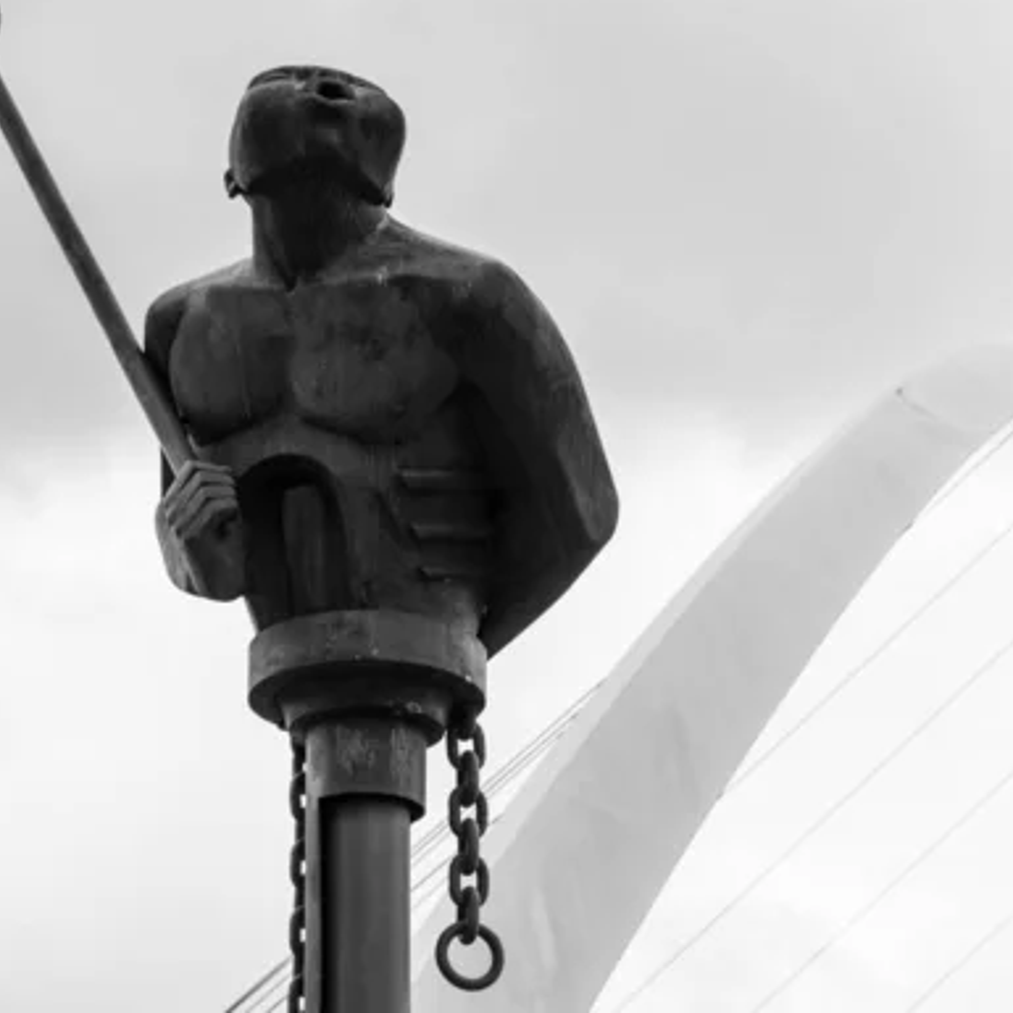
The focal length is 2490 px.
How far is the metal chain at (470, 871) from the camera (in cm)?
283.8
